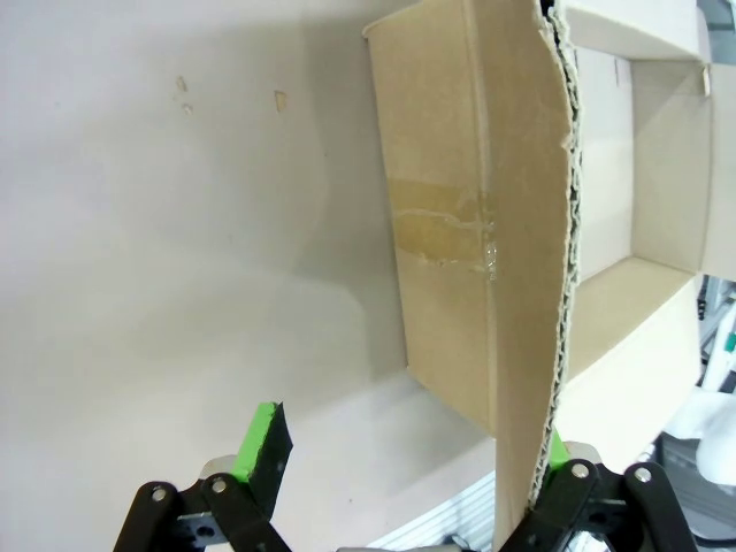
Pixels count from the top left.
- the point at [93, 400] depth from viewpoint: 213mm
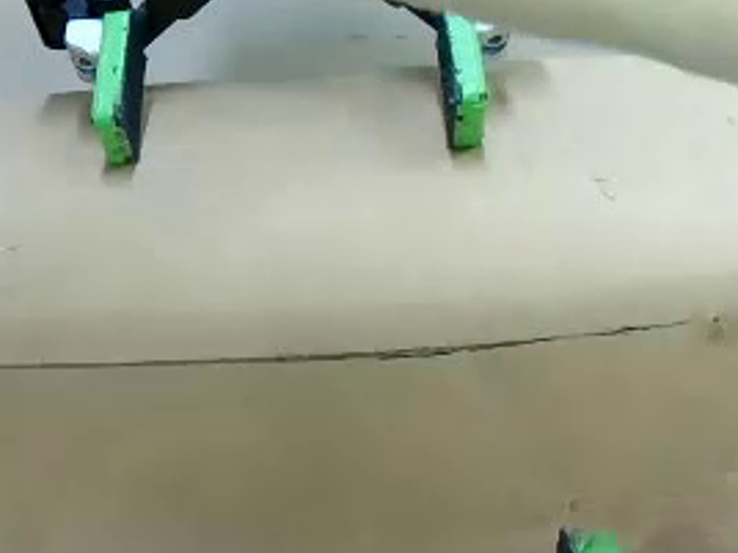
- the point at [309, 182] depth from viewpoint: 259mm
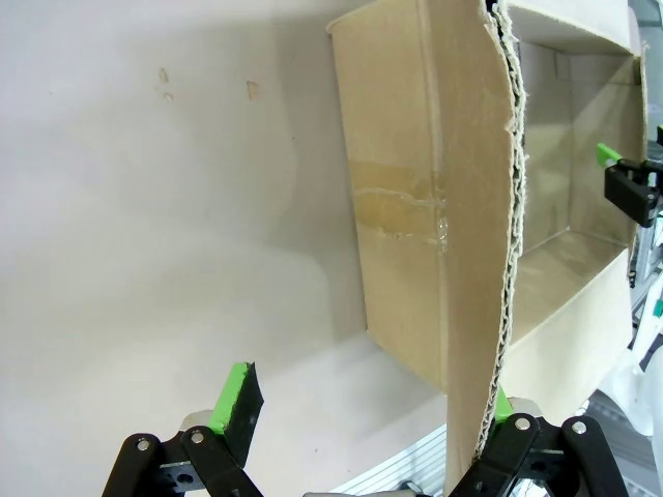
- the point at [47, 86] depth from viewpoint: 159mm
